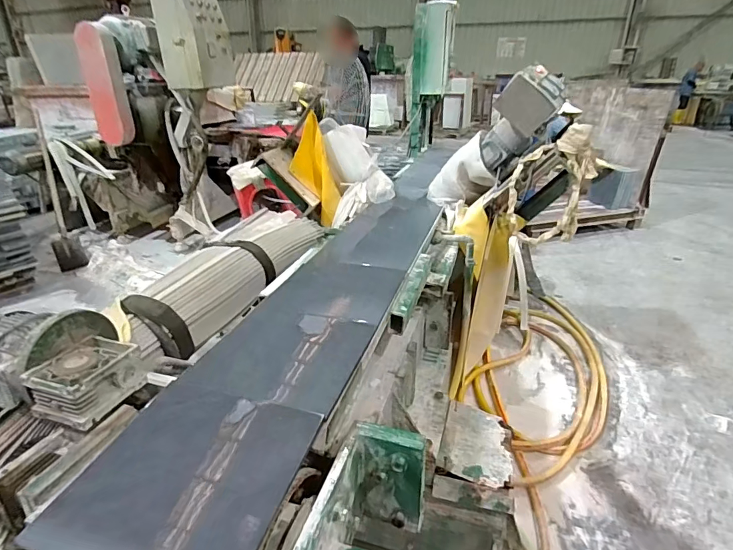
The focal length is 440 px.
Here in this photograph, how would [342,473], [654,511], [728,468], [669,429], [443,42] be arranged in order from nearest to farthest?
[342,473] < [654,511] < [728,468] < [669,429] < [443,42]

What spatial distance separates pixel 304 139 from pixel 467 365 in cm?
118.2

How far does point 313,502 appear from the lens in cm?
66.7

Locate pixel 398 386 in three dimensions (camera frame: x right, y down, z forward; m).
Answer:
(0.080, 0.274, 1.084)

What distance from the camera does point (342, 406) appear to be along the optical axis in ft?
2.614

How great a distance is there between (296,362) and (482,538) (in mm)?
705

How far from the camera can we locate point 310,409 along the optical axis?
775 mm

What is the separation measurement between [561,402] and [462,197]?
3.231 feet

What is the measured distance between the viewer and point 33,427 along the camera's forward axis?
0.902 metres

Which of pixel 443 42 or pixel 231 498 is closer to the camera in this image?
pixel 231 498

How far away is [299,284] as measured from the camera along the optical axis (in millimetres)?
1184

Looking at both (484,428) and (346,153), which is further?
(346,153)

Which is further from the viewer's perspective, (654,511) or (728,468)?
(728,468)

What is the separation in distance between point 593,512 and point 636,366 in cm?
98.2

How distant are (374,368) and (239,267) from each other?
58.7 cm

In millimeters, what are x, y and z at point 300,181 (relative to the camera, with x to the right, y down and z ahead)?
(-277, -396, 1854)

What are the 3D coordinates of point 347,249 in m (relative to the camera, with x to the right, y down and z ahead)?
(-0.092, -0.124, 2.121)

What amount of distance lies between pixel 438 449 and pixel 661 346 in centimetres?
176.5

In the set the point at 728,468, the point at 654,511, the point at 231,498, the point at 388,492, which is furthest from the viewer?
the point at 728,468

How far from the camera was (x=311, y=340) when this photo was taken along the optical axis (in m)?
0.968

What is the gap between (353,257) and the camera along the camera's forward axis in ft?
6.965

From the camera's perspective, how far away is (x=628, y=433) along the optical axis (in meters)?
1.754

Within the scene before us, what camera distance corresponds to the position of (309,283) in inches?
46.73
